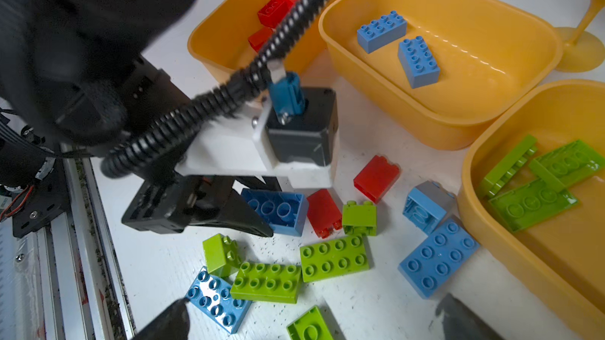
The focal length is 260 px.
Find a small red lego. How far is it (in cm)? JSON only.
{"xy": [379, 173], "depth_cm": 27.0}
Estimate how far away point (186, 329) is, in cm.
9.3
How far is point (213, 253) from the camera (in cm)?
24.7
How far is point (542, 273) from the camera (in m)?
0.16
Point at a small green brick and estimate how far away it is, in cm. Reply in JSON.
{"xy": [334, 258], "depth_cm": 24.4}
